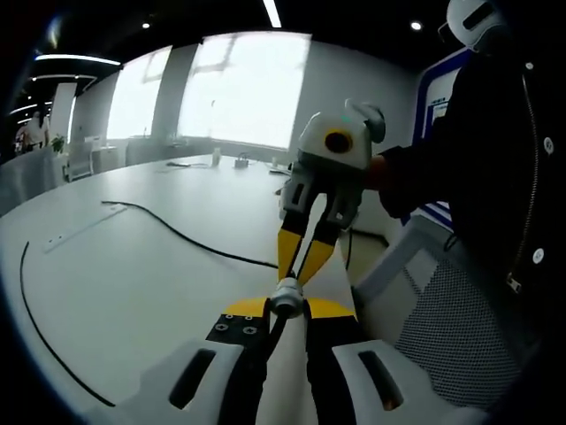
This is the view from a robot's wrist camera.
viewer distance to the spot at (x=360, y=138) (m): 0.16
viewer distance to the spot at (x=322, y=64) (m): 1.83
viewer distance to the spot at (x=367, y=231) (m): 2.58
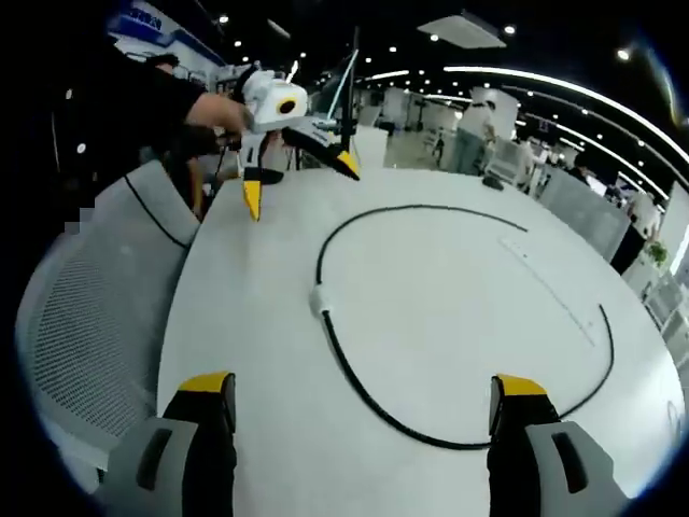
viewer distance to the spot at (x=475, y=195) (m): 0.57
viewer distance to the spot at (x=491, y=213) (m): 0.48
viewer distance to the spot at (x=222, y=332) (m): 0.20
